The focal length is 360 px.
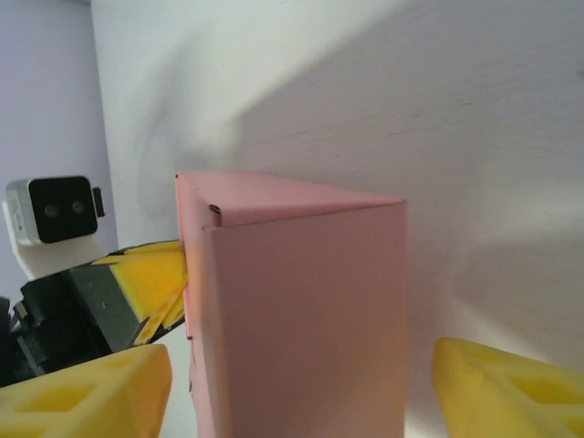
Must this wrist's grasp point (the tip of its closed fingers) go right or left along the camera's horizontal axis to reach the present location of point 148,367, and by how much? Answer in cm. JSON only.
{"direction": "left", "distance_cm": 3.5}

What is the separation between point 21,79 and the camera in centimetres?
51.8

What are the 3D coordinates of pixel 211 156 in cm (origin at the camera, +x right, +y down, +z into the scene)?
(-5.8, -4.3, 24.9)

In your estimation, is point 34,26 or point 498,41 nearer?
point 498,41

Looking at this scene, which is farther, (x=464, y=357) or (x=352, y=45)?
(x=352, y=45)

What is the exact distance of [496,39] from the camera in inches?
3.55

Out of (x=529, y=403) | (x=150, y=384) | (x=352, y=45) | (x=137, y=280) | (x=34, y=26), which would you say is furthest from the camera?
(x=34, y=26)

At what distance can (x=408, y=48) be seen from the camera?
112mm

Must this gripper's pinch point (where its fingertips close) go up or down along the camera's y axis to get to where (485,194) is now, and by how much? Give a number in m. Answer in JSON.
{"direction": "up", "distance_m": 0.042}

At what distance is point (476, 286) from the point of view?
103 millimetres

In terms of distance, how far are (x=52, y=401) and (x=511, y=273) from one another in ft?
0.37

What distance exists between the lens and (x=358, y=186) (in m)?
0.14

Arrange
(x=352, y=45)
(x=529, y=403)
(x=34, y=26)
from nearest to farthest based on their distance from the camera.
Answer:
(x=529, y=403) < (x=352, y=45) < (x=34, y=26)

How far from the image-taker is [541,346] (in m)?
0.09

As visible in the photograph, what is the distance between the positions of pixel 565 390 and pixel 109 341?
170mm

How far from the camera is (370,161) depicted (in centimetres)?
13.0

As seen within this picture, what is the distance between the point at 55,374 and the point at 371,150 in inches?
4.39

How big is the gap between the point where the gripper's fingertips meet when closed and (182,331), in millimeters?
298

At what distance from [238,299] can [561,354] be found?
8.1 cm

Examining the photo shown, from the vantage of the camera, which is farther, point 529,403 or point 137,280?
point 137,280

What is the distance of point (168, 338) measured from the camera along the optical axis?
0.41 metres

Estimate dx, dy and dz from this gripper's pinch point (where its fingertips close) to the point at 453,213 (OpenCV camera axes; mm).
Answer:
(47, -37, 12)

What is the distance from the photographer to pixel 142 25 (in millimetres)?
352

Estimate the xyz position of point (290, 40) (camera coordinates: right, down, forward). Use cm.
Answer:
(-0.1, -8.0, 16.0)

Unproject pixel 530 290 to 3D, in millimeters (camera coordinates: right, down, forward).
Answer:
(61, 19, 91)

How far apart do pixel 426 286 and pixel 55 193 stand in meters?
0.19

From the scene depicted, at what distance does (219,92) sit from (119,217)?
42.6cm
